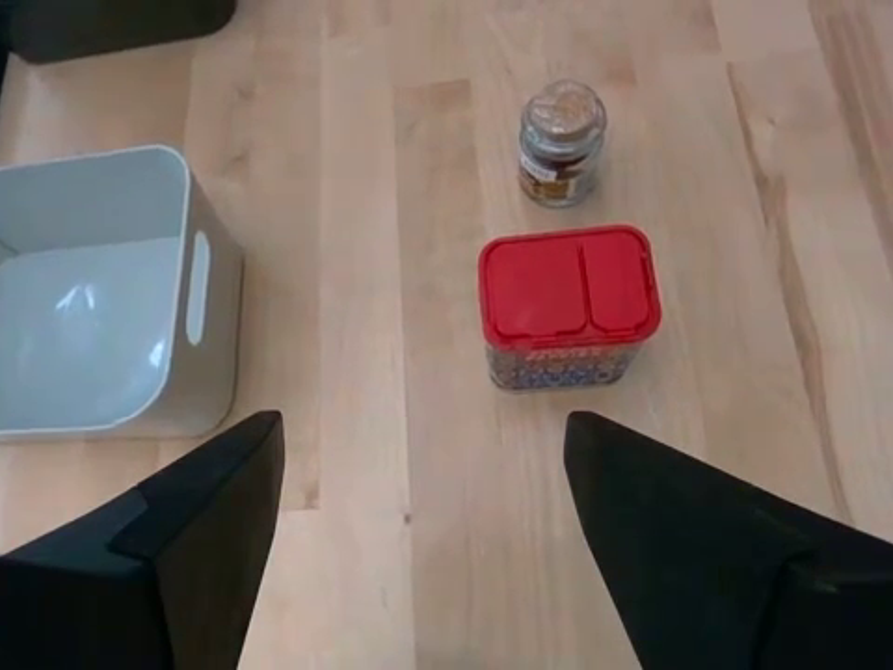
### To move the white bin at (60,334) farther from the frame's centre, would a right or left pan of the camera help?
right

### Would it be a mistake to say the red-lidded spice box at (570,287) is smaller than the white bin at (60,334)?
no

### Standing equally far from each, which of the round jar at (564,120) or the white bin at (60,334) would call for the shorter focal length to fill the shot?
the white bin

